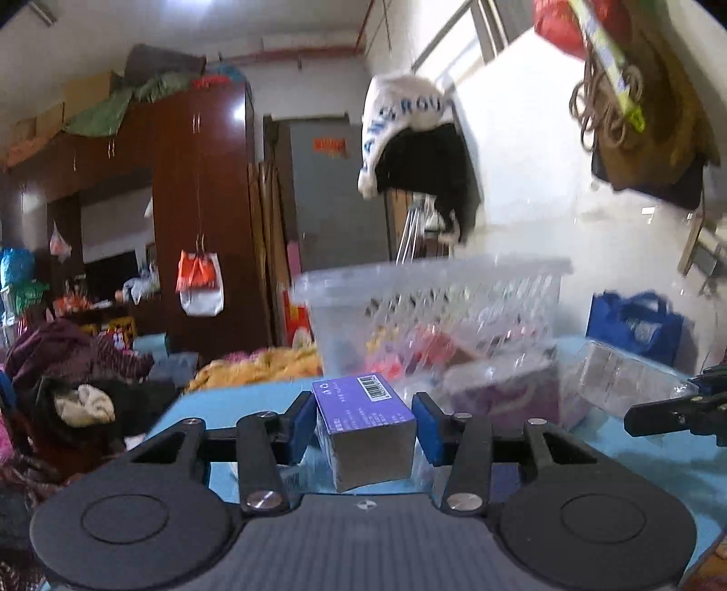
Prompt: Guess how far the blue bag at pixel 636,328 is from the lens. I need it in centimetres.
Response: 56.3cm

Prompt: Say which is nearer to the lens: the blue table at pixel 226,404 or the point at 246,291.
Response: the blue table at pixel 226,404

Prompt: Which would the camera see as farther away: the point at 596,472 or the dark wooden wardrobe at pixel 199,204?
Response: the dark wooden wardrobe at pixel 199,204

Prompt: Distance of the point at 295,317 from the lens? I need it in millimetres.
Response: 2615mm

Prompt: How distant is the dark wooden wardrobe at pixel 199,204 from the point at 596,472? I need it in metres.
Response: 2.590m

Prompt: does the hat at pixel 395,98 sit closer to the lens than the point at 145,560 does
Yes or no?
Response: no

